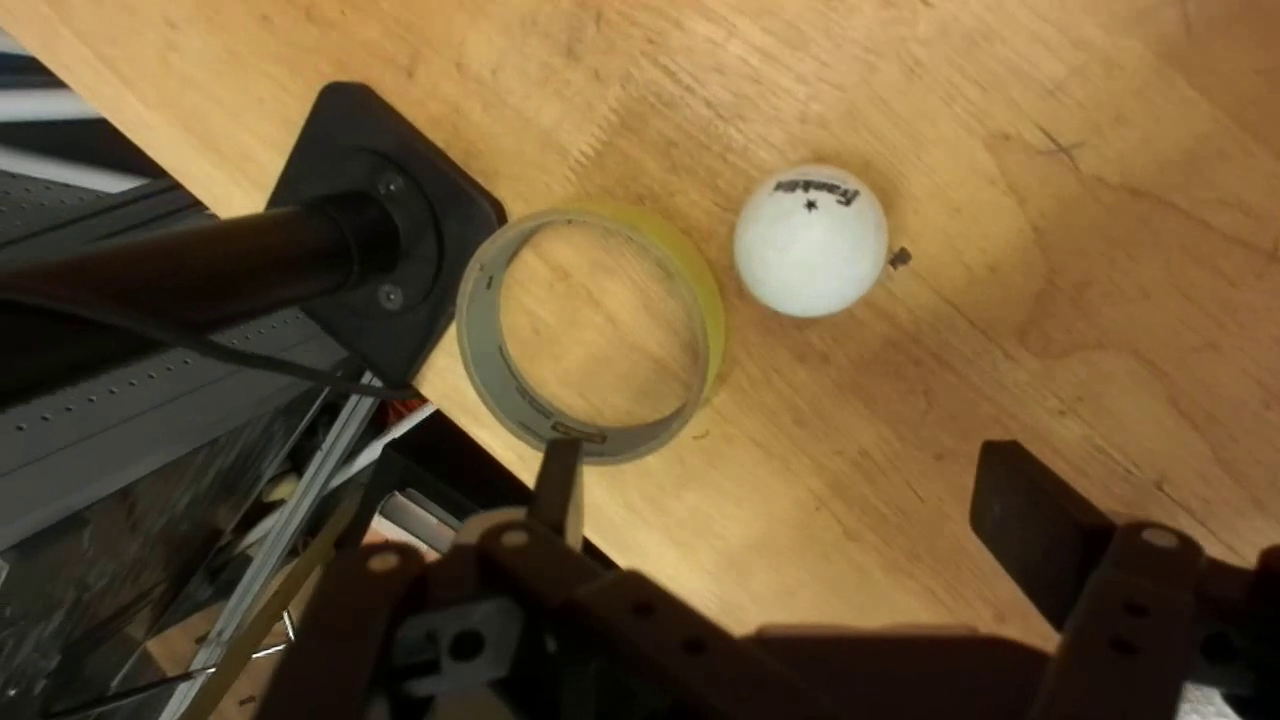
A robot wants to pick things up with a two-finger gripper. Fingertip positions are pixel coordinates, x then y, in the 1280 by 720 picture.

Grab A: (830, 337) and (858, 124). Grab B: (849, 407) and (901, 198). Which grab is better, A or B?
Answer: A

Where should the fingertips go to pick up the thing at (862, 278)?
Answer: [[713, 192], [916, 277]]

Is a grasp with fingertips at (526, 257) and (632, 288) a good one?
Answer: No

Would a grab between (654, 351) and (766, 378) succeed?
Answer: Yes

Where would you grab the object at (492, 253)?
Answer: [[539, 450], [756, 337]]

